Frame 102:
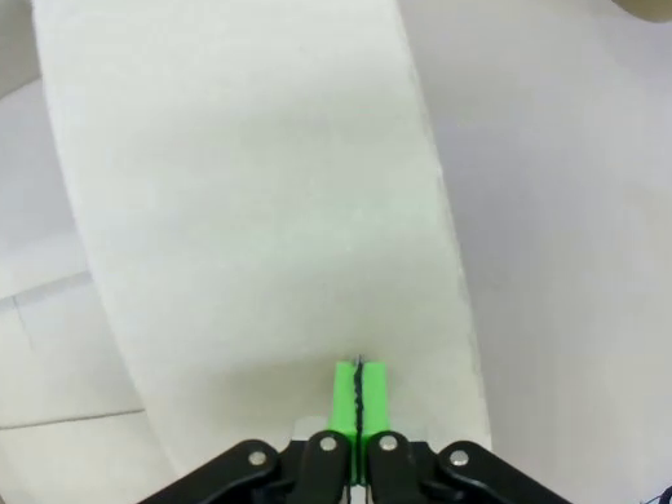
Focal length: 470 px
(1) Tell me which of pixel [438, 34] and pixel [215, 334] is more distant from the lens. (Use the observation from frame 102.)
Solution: Pixel [438, 34]
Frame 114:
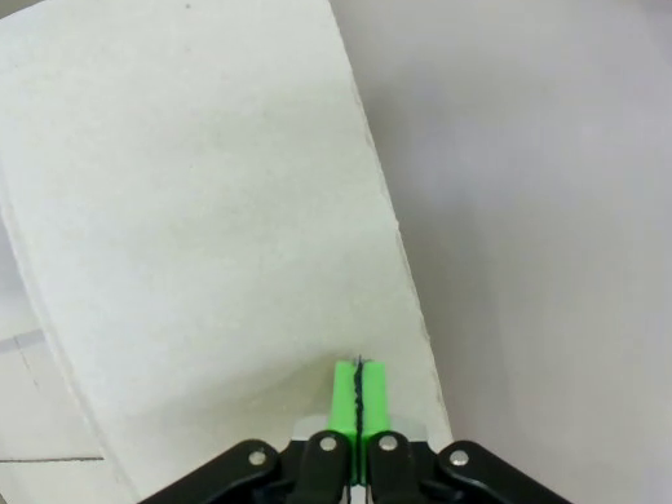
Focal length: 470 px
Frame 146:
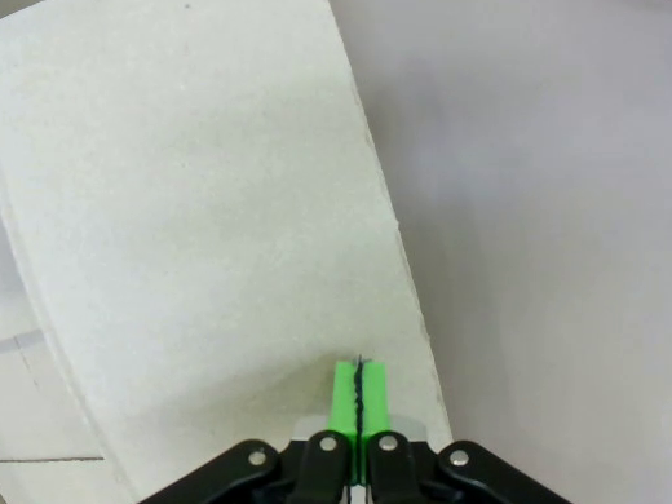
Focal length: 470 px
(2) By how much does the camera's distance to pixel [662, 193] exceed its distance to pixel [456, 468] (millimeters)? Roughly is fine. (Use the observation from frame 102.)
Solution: 167 millimeters
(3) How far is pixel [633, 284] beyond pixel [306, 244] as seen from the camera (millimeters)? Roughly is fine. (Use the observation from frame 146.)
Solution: 70 millimeters
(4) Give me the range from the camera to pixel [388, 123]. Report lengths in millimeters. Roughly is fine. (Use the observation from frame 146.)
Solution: 208 millimeters
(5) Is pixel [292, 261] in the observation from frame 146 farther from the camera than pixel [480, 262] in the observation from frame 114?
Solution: No
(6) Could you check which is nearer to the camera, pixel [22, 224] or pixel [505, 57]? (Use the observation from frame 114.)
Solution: Pixel [22, 224]
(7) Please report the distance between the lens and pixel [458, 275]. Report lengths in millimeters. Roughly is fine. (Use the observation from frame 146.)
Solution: 220 millimeters
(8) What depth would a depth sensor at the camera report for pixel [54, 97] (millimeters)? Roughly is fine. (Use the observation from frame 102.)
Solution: 141 millimeters
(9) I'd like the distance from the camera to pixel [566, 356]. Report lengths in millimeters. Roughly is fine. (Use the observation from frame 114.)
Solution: 225 millimeters
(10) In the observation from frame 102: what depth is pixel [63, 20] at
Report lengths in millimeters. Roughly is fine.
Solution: 135 millimeters
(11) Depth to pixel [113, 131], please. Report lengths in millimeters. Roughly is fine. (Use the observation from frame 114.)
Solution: 128 millimeters
